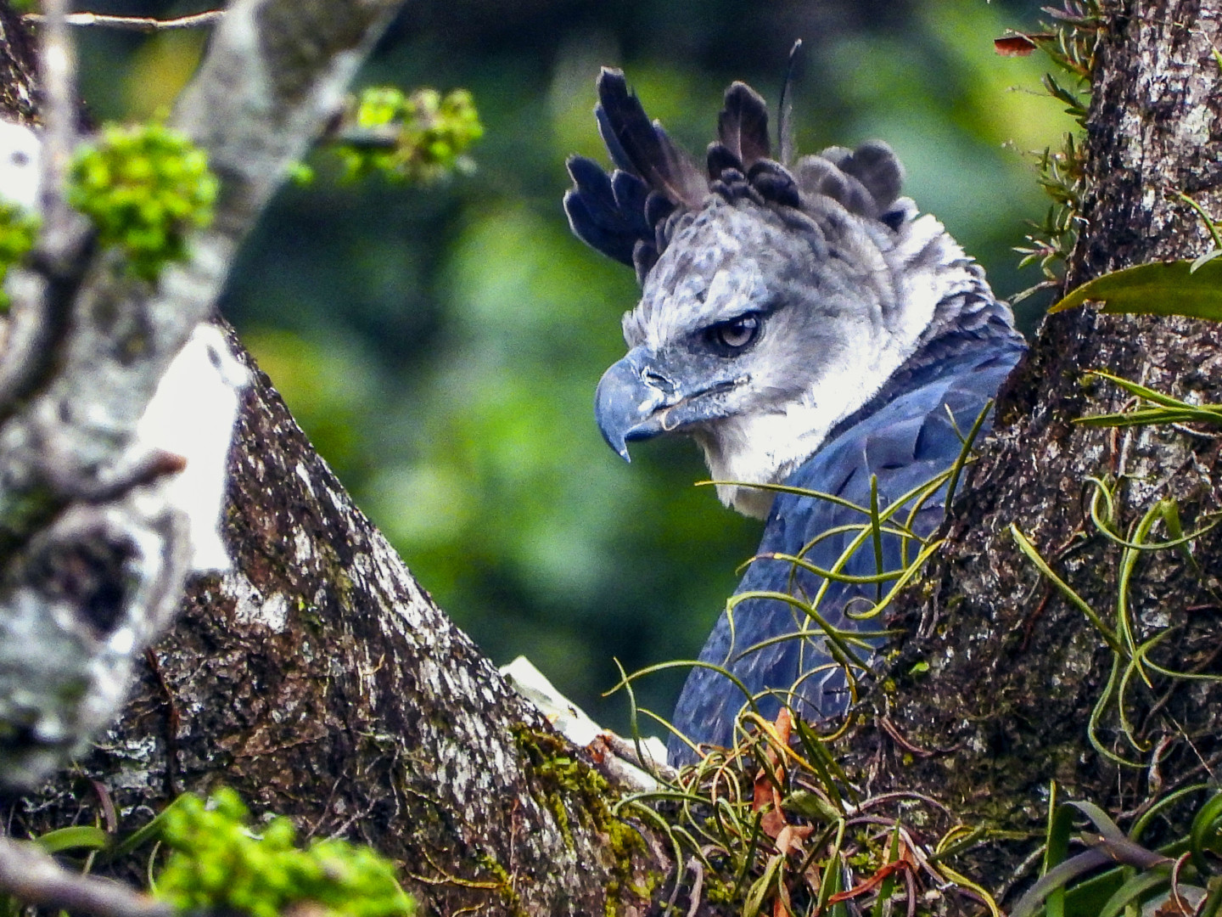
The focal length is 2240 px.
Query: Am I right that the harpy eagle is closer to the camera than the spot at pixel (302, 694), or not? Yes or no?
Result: no
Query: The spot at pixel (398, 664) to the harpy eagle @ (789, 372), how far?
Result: about 0.485 meters
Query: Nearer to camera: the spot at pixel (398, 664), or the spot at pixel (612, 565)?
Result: the spot at pixel (398, 664)
